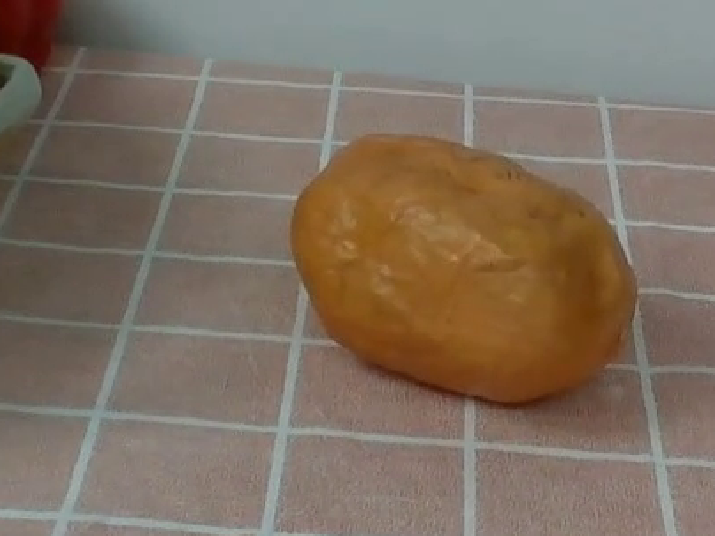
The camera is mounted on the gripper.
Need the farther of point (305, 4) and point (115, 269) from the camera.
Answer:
Point (305, 4) is the more distant one.
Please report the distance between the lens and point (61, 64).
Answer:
That's 546 millimetres.
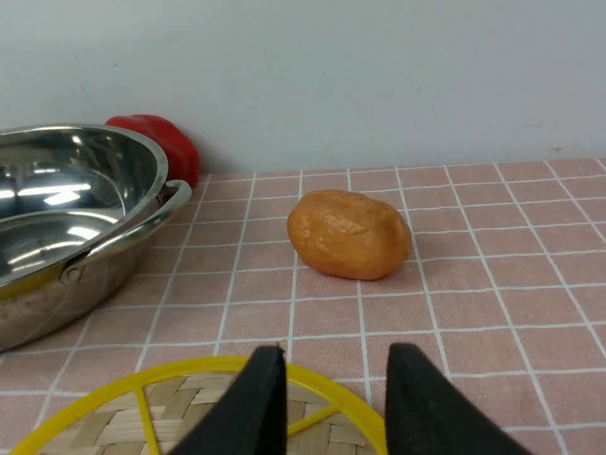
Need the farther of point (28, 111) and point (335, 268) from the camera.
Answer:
Point (28, 111) is the more distant one.
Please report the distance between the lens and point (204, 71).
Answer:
That's 504 millimetres.
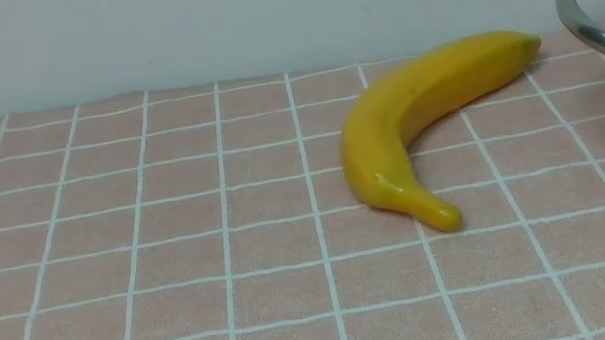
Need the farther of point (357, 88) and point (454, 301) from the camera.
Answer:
Point (357, 88) is the more distant one.
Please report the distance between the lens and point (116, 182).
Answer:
That's 462 millimetres.
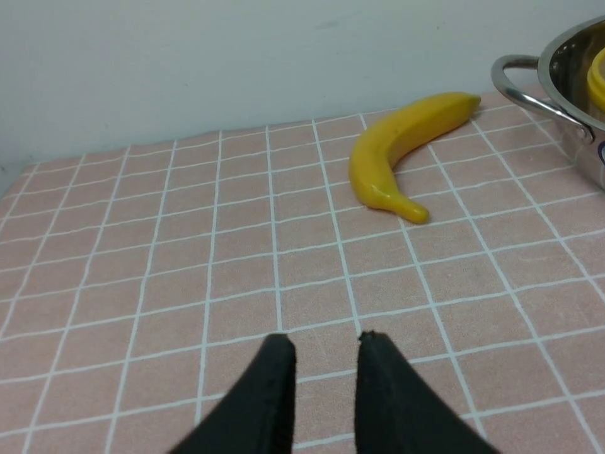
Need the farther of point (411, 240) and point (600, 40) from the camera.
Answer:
Point (600, 40) is the more distant one.
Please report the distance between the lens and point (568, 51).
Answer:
That's 424 millimetres.
